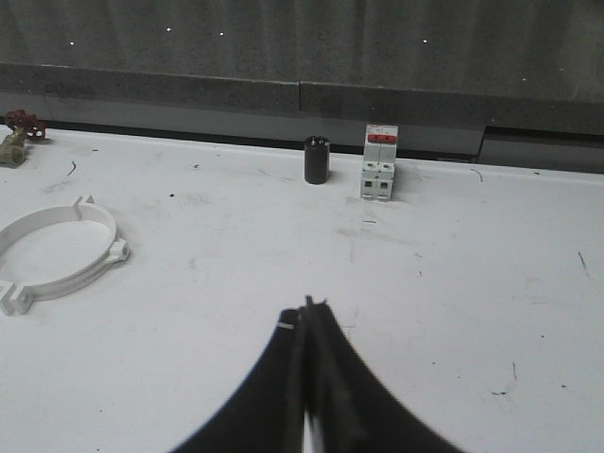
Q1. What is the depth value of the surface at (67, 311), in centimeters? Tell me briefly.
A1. Around 42.0 centimeters.

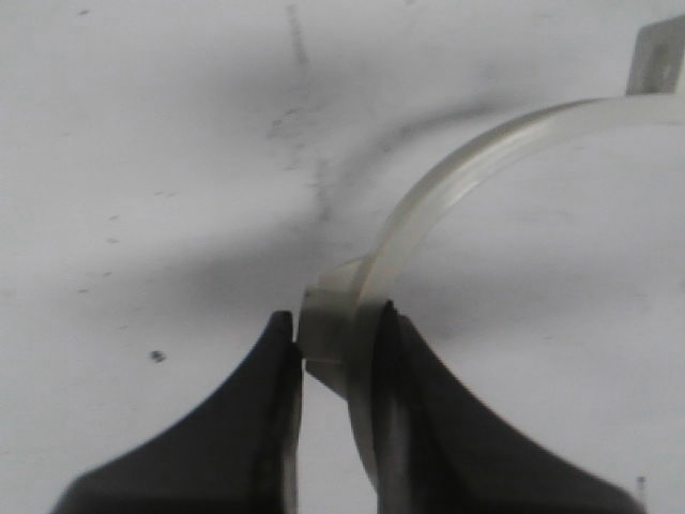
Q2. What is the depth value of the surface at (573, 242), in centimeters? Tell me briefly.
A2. Around 19.7 centimeters.

